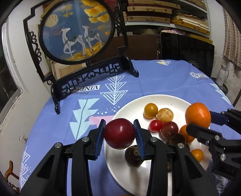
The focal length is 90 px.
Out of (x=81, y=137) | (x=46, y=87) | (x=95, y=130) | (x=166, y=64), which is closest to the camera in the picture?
(x=95, y=130)

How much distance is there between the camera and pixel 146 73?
1.372 ft

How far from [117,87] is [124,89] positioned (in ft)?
0.11

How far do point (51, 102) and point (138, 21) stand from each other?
1121 mm

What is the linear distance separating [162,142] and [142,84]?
0.30 metres

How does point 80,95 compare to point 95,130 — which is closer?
point 95,130

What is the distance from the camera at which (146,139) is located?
0.260 ft

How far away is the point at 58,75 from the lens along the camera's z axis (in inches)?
43.03

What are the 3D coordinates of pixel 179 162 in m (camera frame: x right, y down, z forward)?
(0.045, 0.048, 0.045)

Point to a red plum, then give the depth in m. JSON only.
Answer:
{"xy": [119, 133], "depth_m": 0.090}

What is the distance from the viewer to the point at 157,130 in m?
0.18

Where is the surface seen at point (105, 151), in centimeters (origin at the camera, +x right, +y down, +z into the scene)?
(-2.5, 9.6, 15.0)

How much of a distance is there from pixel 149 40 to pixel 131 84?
85.6 cm

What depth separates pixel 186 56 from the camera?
2.750 ft

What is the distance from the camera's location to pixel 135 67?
479mm

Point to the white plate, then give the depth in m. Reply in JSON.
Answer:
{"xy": [178, 99], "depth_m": 0.225}

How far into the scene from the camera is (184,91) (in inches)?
11.20

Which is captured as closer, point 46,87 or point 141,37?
point 141,37

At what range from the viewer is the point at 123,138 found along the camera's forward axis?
8.9 centimetres
